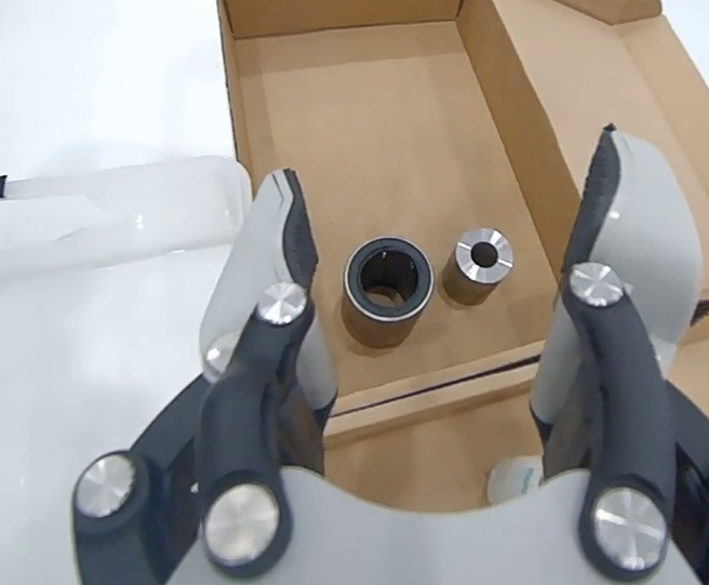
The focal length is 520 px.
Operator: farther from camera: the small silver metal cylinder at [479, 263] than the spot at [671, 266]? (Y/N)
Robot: Y
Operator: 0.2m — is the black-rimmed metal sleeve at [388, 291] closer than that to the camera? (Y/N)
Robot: N
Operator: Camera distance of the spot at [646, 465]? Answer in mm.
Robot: 65mm
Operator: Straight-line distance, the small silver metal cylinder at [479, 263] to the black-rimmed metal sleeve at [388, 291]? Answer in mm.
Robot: 63mm
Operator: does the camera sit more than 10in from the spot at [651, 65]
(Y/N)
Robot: Y
